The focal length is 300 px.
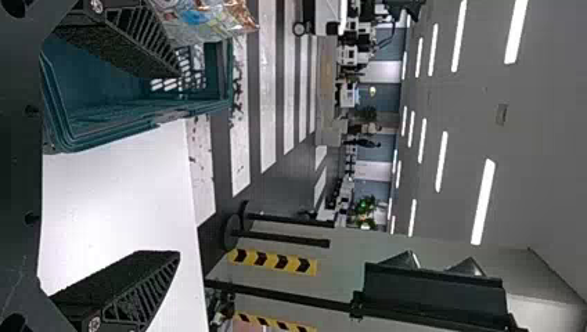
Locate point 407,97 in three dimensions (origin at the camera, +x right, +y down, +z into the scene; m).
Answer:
(4.520, -2.665, 11.867)

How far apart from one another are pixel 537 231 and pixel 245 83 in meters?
2.976

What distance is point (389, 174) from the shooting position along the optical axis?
14680 mm

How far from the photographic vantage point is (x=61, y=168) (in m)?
0.377

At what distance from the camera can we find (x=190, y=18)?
13.96 inches

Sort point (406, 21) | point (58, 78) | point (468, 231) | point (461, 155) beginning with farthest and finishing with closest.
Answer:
point (406, 21), point (461, 155), point (468, 231), point (58, 78)

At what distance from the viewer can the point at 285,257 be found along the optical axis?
256.7 centimetres

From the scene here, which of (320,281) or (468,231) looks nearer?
(320,281)

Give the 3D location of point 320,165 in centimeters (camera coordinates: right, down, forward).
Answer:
(70.2, 1.8, 787.0)

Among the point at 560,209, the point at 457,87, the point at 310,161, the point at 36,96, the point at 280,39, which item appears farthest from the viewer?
the point at 310,161

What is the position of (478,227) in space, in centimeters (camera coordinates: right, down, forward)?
(243.8, 83.3, 393.5)

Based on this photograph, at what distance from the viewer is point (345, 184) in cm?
1252.6

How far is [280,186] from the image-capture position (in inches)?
166.66

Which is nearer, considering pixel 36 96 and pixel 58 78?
pixel 36 96

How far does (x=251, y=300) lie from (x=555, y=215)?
269.9 cm

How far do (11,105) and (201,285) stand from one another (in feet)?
2.333

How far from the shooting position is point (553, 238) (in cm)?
247.1

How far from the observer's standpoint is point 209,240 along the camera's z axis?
234.4 centimetres

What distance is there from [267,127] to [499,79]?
2.958 m

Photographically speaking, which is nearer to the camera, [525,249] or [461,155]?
[525,249]

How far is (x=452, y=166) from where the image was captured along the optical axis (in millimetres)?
5450

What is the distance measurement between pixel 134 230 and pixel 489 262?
294.1 centimetres

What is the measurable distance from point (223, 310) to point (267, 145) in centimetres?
179.0
